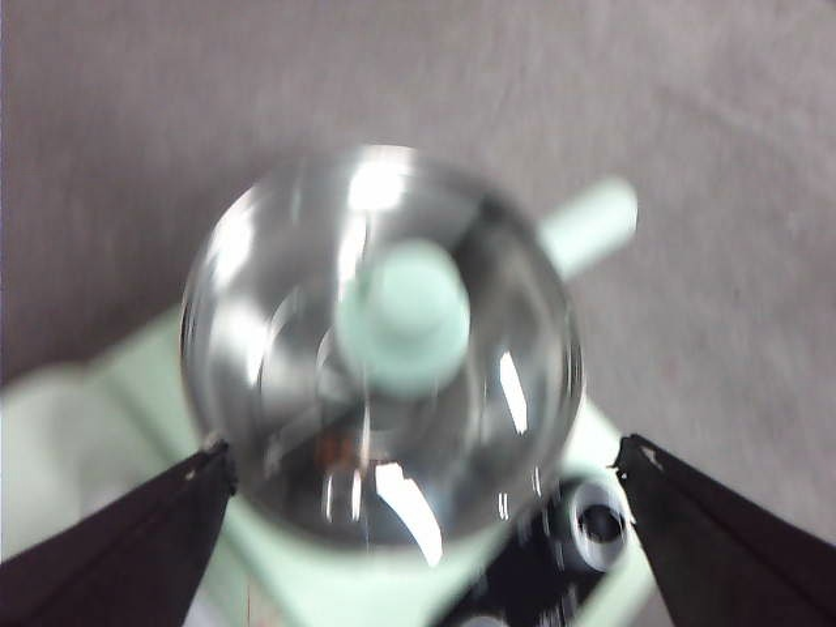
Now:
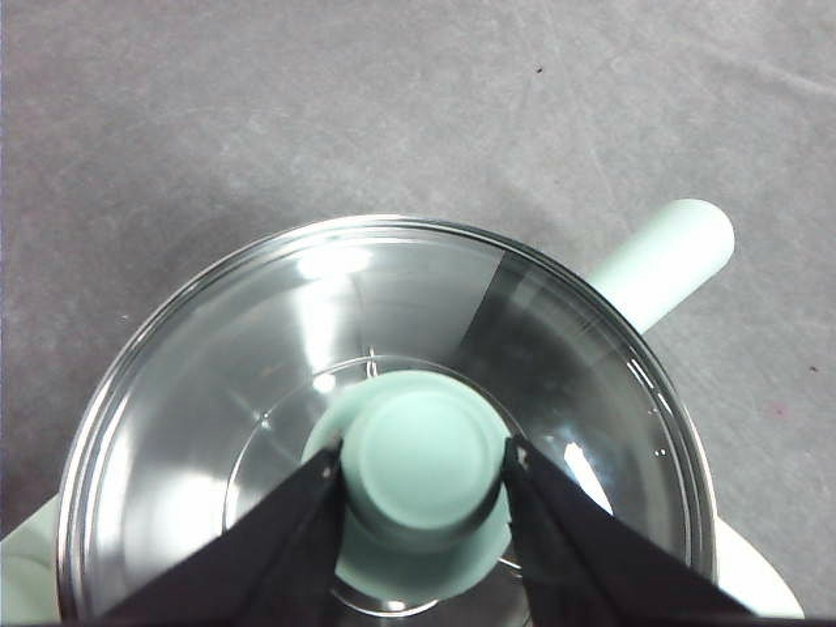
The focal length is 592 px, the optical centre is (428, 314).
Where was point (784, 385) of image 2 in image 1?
[677, 348]
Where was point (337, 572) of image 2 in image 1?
moved
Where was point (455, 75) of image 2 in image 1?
[451, 66]
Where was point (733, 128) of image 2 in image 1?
[671, 143]
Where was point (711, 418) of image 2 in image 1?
[617, 365]
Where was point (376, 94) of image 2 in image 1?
[384, 73]
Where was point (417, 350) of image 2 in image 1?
hidden
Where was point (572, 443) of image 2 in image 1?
[507, 334]
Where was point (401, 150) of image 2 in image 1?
[400, 123]
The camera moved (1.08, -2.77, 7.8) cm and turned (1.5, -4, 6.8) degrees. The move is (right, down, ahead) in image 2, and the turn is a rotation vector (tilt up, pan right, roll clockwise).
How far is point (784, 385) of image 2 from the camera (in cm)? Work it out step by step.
Same point in image 1: (677, 348)
Lens distortion: small
With the camera's turn undone = (677, 348) rotated by (-1.5, 4, -6.8) degrees = (731, 332)
Parallax in x = 731 − 784 = -53 px
Pixels from centre = 731 − 428 = 303 px
Depth = (focal length × move right − pixels from centre × move ahead) ÷ parallax = (592 × 1.08 − 303 × 7.8) ÷ (-53) = (639.36 − 2363.4) ÷ (-53) = -1724.04 ÷ (-53) = 32.5 cm
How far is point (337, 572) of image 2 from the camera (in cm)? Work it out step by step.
Same point in image 1: it moved, so can't triangulate
Depth by eye ≈ 12.6 cm
